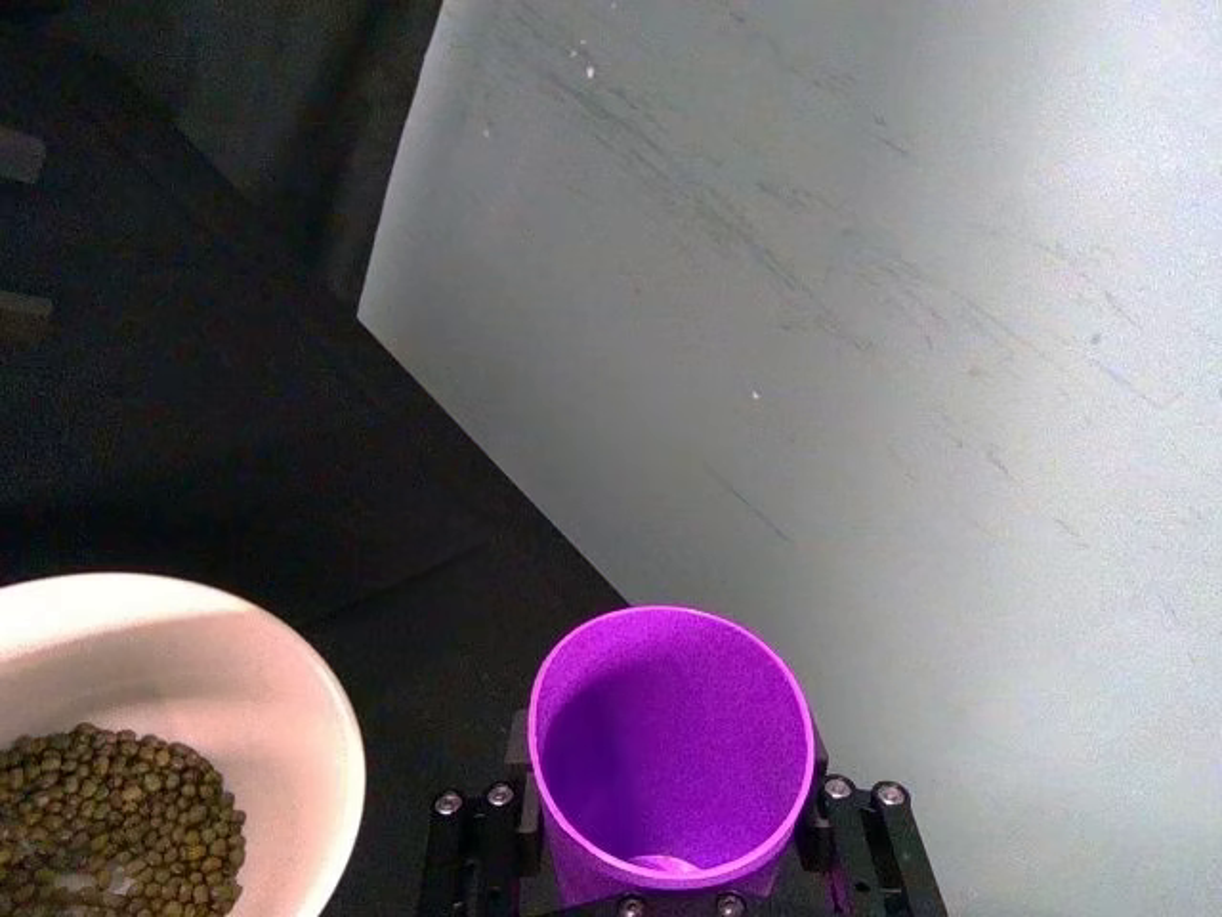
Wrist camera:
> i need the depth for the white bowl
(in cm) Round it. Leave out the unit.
26
